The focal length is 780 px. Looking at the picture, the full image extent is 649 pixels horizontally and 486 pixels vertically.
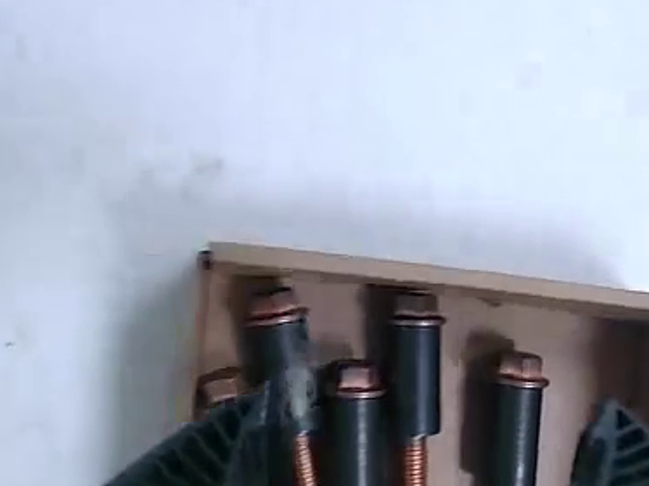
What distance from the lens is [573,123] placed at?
25.8 cm

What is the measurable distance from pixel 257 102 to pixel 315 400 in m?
0.09

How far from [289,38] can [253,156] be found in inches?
1.48

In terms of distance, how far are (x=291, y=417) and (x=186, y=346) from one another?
3.9cm

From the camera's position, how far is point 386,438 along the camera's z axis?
9.46 inches

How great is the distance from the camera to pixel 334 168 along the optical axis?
9.65 inches

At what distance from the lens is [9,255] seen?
23.0cm

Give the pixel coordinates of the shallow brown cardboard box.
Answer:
[554, 296]

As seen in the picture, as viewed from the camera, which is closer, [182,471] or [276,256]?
[182,471]

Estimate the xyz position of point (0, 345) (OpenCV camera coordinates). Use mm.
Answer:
(-95, 30, 230)

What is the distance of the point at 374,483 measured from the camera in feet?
0.77

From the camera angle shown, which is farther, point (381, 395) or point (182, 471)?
point (381, 395)

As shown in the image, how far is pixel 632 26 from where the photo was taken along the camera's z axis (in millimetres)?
262

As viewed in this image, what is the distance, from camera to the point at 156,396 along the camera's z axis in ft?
0.77

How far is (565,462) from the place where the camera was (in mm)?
255

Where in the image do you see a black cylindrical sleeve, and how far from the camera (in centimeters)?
(416, 377), 23.4 centimeters

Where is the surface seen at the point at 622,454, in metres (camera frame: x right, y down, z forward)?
(0.041, 0.029, 0.106)

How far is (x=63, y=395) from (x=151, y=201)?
0.06 m

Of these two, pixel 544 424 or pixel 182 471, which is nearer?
pixel 182 471
